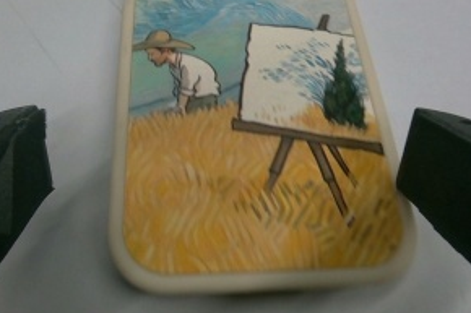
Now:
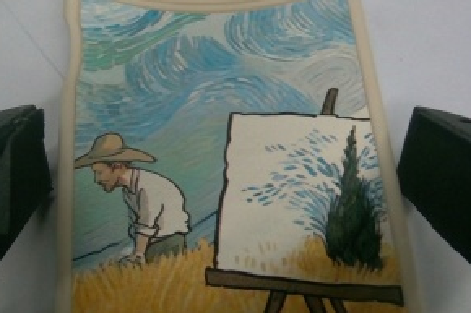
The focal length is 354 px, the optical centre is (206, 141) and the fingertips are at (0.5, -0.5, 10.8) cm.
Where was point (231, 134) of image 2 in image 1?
[251, 36]
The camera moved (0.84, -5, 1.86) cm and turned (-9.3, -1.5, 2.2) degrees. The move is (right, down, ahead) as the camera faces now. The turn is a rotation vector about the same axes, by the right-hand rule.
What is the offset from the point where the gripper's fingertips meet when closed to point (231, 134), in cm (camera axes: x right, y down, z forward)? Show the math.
In image 1: (251, 36)
Lens distortion: small
Corrected for the turn = (251, 36) rotated by (9.3, 1.5, -2.2) degrees = (258, -33)
Shift in y = -33 - 134 = -167 px
Pixels from centre = -33 - 141 = -174 px
Depth = (focal length * move down - pixels from centre * move ahead) / shift = (354 * (-5) - (-174) * 1.86) / (-167) = (-1770 - (-323.64)) / (-167) = -1446.36 / (-167) = 8.7 cm
Right of the camera = (x - centre x) * depth / focal length = (231 - 206) * 8.7 / 354 = 0.6 cm
Down from the camera = (y - centre y) * depth / focal length = (134 - 141) * 8.7 / 354 = -0.2 cm
From the fingertips = (right, down, depth) - fingertips = (0.6, -0.2, 8.7) - (0.5, -0.5, 10.8) = (0.1, 0.3, -2.1) cm
Between the fingers? yes
